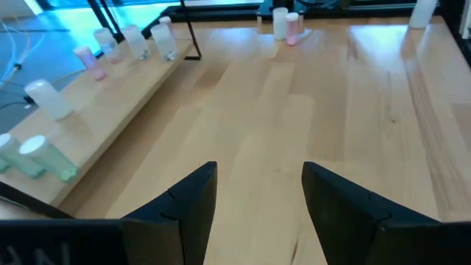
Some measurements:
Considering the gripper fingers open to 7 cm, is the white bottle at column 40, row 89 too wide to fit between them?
No.
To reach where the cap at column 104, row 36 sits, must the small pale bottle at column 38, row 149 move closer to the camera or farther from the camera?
Farther.
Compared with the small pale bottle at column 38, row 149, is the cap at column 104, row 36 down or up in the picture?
Up.
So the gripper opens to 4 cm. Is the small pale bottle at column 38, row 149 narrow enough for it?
Yes.
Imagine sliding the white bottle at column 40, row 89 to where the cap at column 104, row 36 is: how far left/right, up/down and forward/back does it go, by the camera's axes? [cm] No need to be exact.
4 cm to the right, then 12 cm up, then 10 cm forward.
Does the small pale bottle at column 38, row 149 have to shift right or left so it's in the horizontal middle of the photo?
Right.
